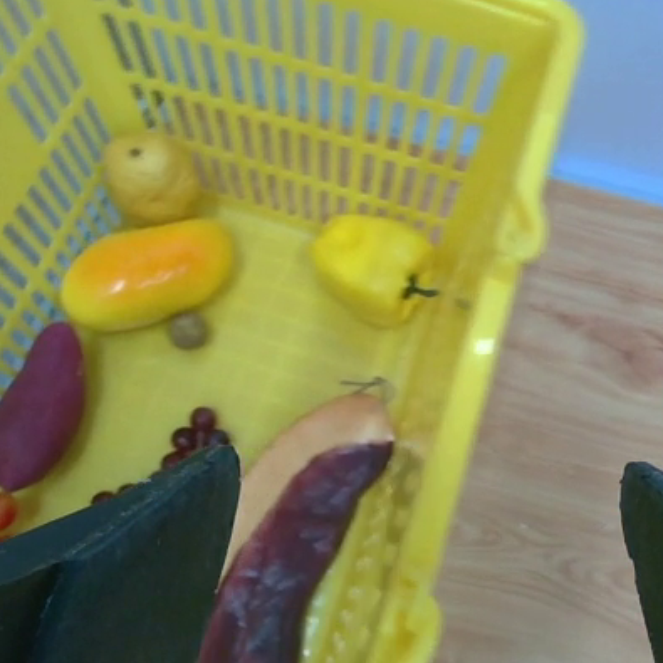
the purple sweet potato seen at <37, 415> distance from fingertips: 36.0 centimetres
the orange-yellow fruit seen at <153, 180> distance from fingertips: 38.6 centimetres
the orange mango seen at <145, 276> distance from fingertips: 37.0 centimetres
